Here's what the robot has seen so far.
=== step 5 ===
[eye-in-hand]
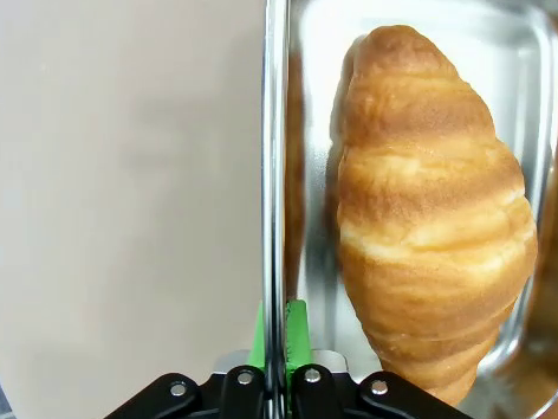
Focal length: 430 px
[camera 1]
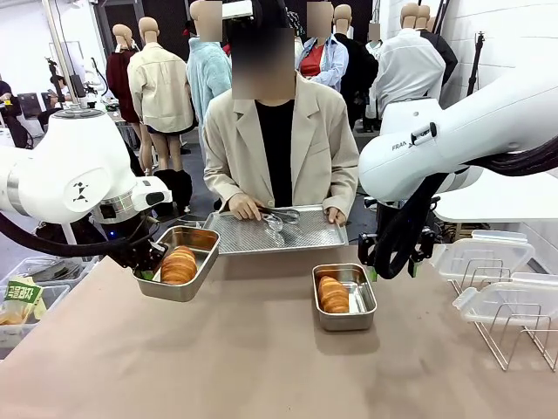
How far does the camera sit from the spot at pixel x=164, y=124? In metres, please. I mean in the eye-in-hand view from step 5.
0.285 metres
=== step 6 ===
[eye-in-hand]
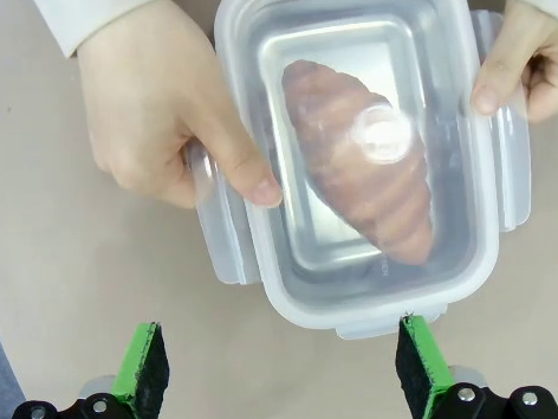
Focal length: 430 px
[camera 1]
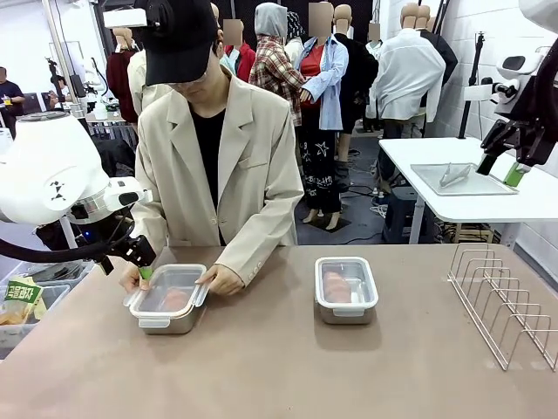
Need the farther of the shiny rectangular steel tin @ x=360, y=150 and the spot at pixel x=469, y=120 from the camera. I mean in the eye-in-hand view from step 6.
the shiny rectangular steel tin @ x=360, y=150
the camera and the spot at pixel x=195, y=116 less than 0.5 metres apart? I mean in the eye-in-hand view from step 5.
yes
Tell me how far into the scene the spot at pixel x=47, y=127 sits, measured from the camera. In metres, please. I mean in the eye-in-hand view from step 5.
0.288 metres
